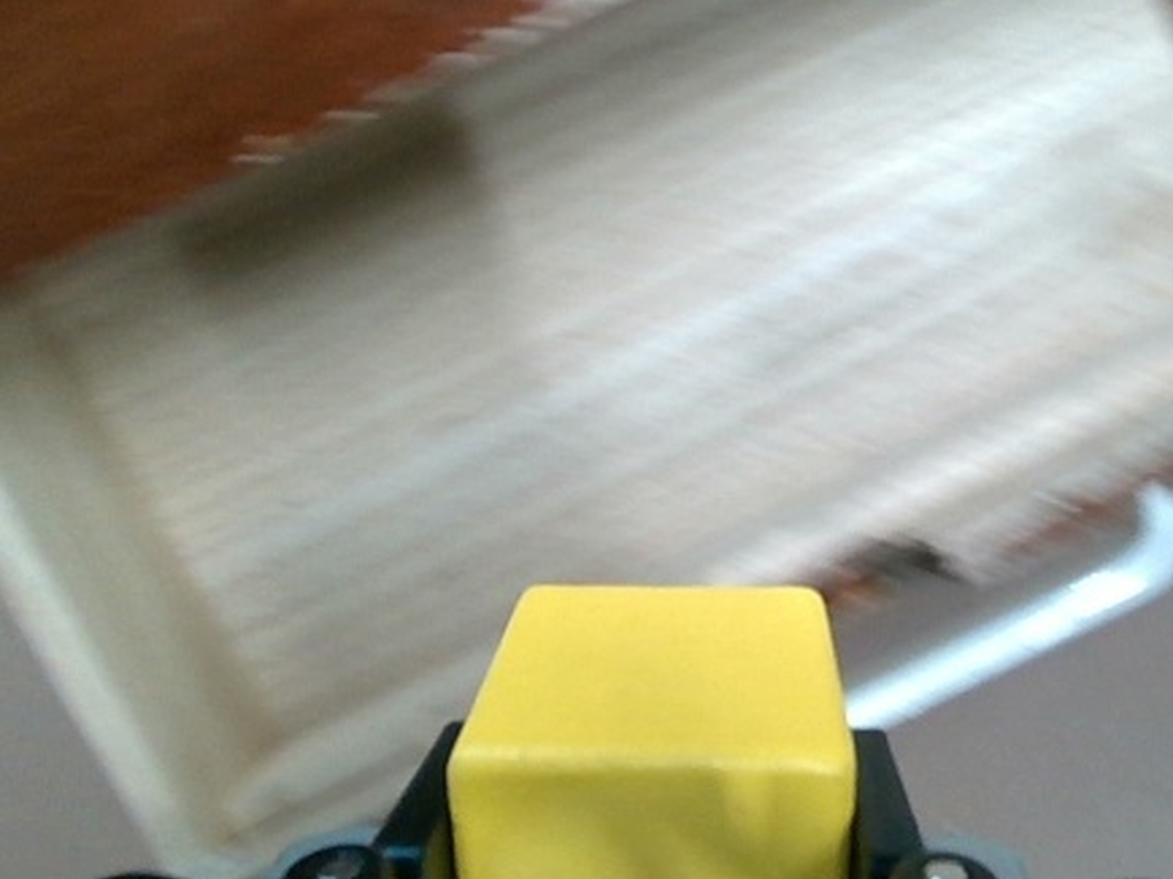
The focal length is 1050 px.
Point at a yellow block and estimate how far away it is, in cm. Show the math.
Position in the image: (655, 758)
Endpoints: (452, 818), (852, 818)
Size in the image = 852 − 452 = 400 px
Physical size ≈ 4.9 cm
Distance = focal length × physical size / size in the image = 1050 × 4.9 / 400 = 12.9 cm
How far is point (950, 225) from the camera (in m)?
0.31
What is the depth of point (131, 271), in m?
0.31
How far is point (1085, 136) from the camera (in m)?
0.31
